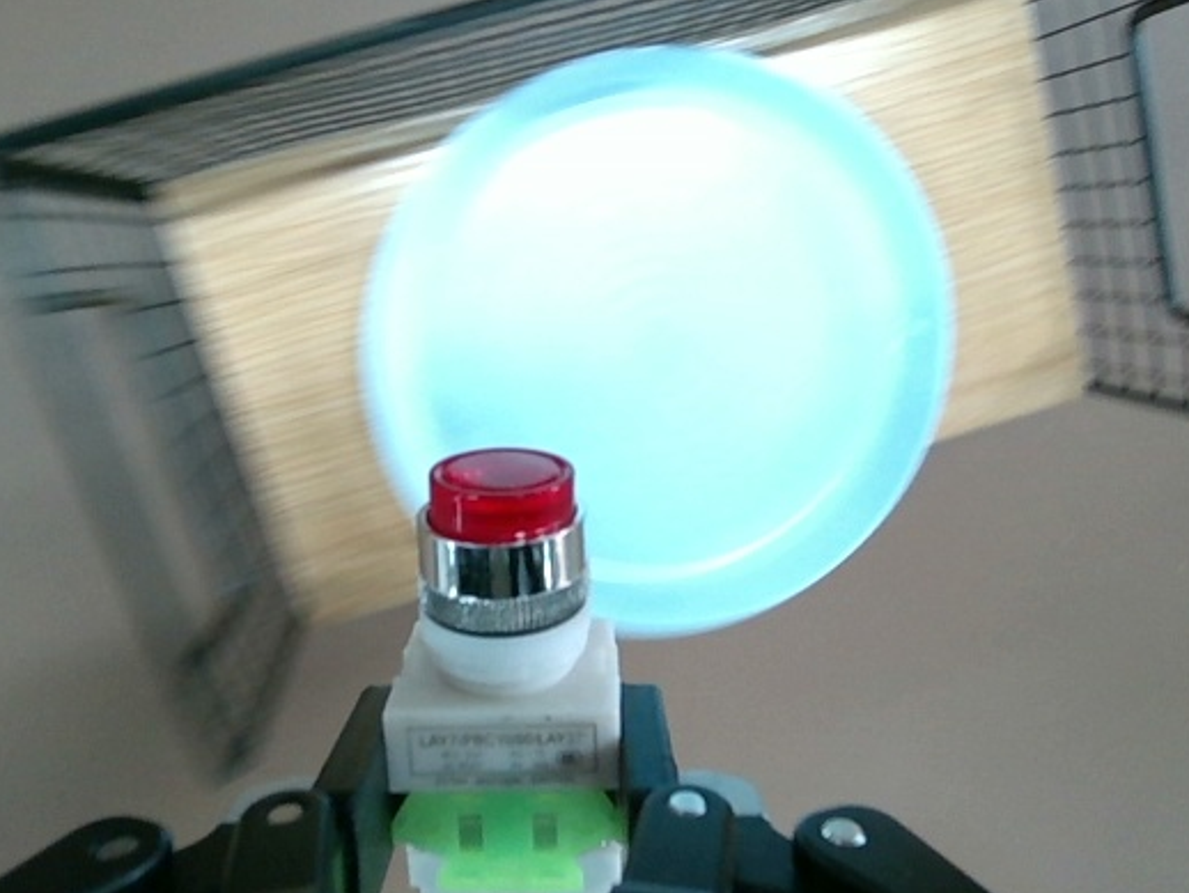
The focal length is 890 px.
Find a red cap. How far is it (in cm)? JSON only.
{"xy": [496, 494], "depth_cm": 13.3}
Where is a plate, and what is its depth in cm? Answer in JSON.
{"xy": [664, 274], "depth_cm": 29.4}
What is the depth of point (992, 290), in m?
0.31
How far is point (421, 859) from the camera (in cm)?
14.4
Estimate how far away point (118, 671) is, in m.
0.46
